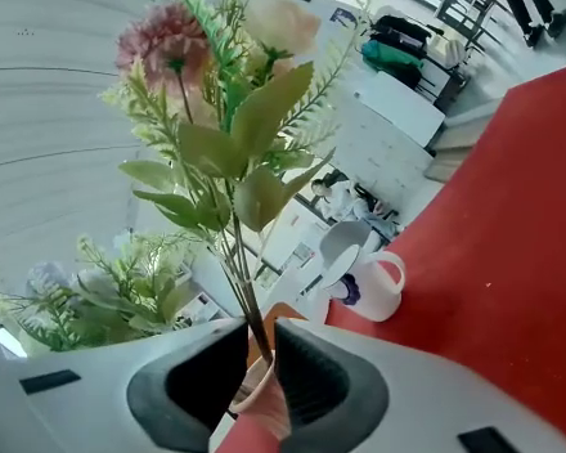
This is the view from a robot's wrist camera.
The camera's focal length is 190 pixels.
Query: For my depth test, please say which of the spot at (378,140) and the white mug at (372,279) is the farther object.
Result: The more distant is the spot at (378,140).
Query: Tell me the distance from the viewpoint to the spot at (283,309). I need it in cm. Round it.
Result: About 33 centimeters.
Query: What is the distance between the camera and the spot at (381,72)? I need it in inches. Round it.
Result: Roughly 80 inches from the viewpoint.
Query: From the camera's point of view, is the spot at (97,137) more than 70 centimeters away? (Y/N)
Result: Y
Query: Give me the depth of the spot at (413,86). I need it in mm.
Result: Looks like 2103 millimeters.
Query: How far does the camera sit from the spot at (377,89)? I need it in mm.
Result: Roughly 2127 millimeters.
